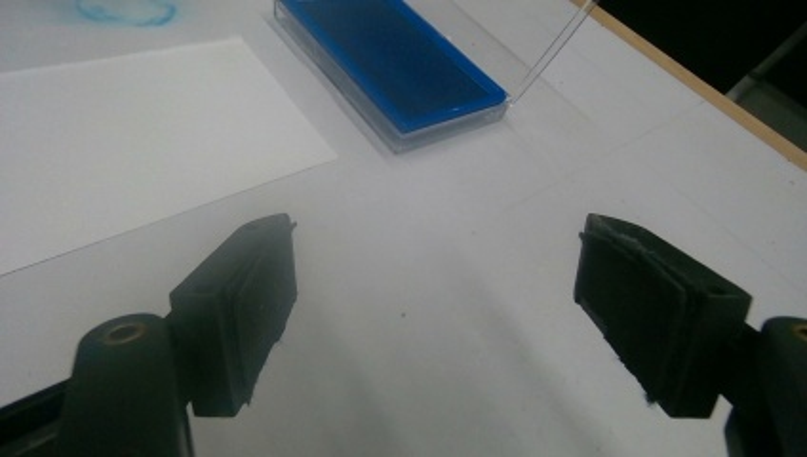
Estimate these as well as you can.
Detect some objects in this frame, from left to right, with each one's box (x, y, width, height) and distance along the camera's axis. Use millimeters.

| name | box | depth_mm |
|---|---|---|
| white paper sheet | [0, 38, 335, 236] | 172 |
| blue ink pad | [276, 0, 230, 150] | 237 |

